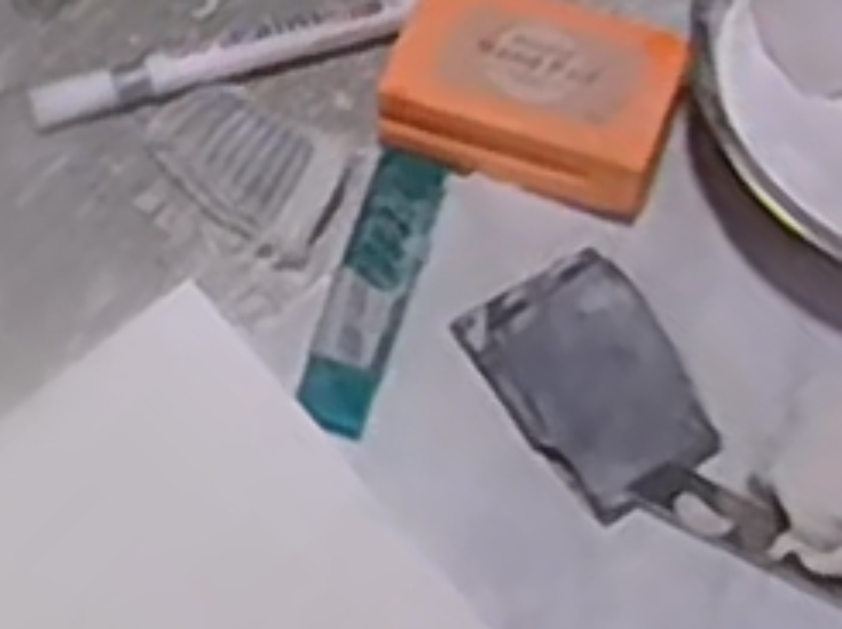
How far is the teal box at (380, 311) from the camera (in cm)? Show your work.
Opposite edges: (419, 157), (320, 427)
True span ~ 9.3 cm
Span in pixels = sqrt((419 - 320)**2 + (427 - 157)**2) = 288 px
Focal length ~ 1970 px
Depth = focal length * true span / span in pixels = 1970 * 9.3 / 288 = 63.6 cm
